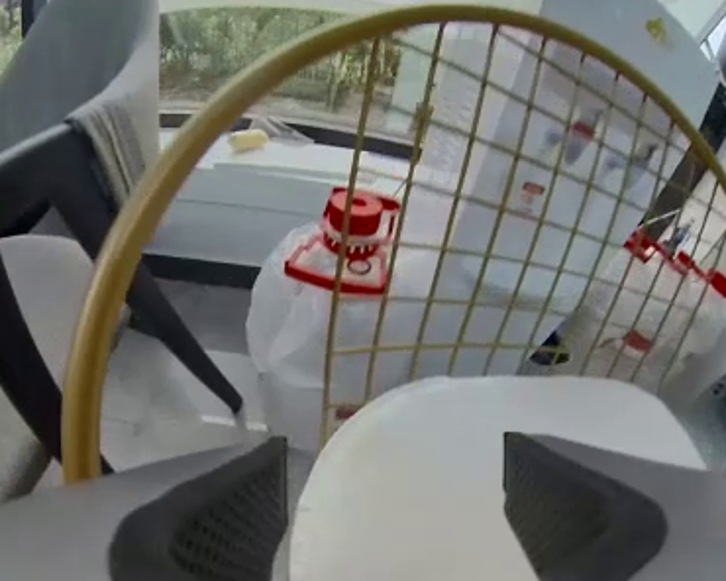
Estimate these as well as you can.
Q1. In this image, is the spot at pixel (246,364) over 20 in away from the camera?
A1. yes

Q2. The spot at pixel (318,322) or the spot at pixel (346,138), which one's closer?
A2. spot at pixel (318,322)

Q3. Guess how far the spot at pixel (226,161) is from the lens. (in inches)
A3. 25.7

